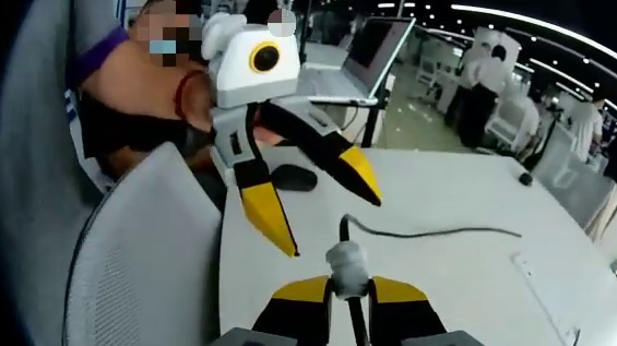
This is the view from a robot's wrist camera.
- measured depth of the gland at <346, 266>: 0.10 meters.
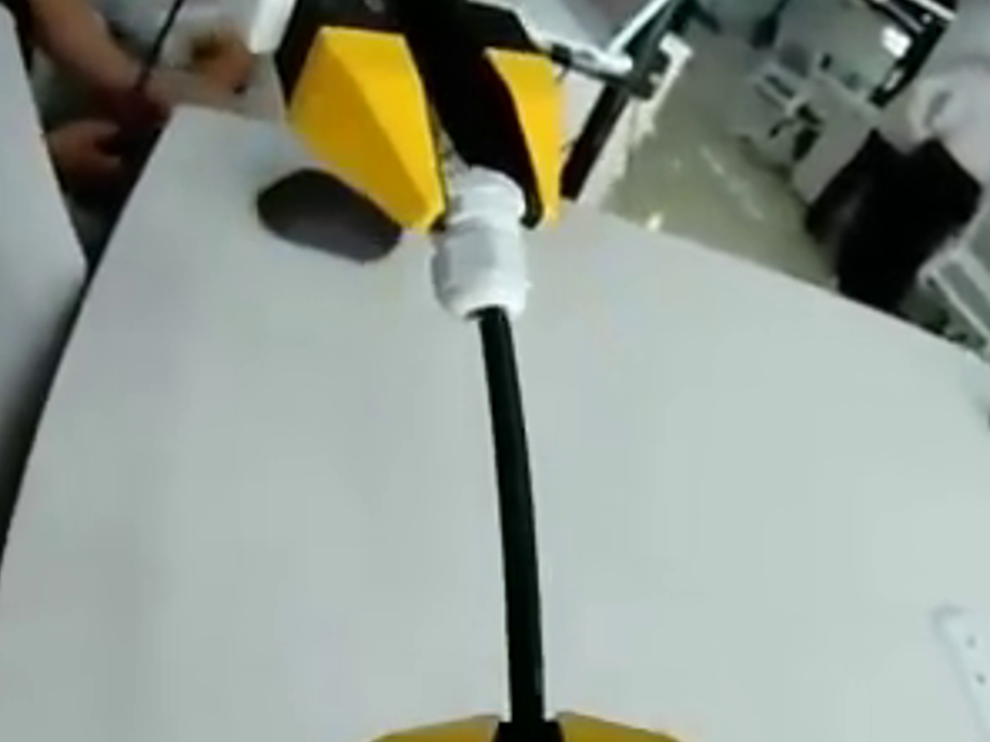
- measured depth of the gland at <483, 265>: 0.14 meters.
